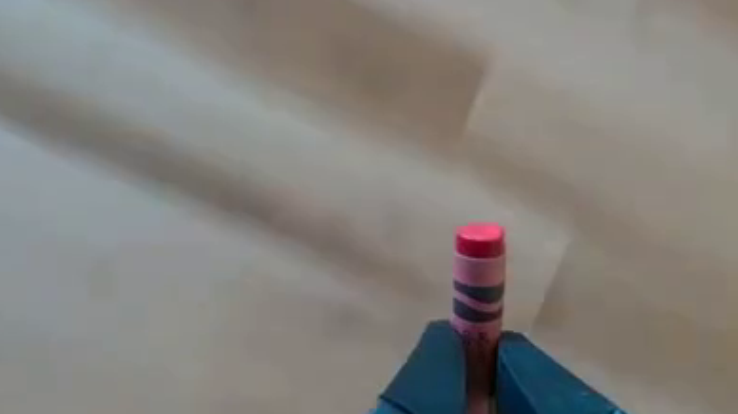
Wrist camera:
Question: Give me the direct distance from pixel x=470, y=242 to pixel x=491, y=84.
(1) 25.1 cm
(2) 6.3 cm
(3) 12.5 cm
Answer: (3)

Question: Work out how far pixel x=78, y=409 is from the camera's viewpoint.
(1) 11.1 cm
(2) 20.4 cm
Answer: (2)

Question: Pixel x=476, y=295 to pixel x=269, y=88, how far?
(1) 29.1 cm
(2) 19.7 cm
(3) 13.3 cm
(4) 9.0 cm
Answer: (3)

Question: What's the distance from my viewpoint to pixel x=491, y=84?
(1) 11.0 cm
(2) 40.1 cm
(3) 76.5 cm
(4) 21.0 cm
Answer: (4)

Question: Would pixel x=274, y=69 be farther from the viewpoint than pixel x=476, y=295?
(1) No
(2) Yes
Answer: (2)

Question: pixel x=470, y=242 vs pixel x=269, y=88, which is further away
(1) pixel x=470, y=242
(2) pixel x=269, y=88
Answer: (2)

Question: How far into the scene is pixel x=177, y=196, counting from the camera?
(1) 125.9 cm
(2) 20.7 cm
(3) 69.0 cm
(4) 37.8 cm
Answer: (2)

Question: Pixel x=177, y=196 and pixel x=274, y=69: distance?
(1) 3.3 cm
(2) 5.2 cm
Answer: (2)

